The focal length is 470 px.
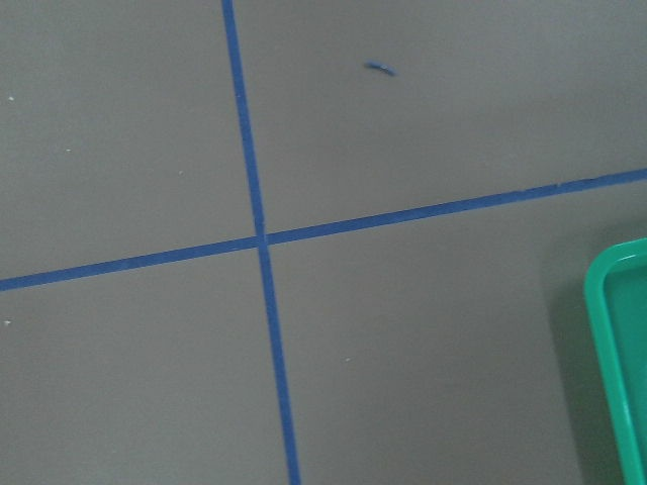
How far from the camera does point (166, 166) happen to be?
41.9 cm

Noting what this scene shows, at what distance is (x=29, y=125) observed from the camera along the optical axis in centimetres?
42.2

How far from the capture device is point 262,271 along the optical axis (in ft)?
1.35

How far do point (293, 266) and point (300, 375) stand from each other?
95mm

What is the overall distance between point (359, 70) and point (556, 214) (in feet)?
0.71

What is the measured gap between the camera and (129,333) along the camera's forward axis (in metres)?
0.41

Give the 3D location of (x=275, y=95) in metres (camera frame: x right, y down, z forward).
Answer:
(-0.043, -0.134, 0.422)

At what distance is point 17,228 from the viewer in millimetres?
417

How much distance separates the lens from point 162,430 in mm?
405

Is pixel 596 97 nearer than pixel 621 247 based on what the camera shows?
No

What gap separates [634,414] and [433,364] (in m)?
0.17

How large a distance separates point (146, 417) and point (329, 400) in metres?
0.16

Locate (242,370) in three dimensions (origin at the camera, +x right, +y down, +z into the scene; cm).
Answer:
(-7.1, 10.8, 40.8)

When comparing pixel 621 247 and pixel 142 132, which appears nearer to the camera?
pixel 621 247

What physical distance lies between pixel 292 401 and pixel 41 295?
9.41 inches

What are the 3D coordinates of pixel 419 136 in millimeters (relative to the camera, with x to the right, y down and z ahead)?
(85, -97, 418)

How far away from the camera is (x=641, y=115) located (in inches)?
16.45

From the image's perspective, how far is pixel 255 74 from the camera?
0.42 m

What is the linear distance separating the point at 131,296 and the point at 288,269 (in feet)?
0.46

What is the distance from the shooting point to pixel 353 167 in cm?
41.8
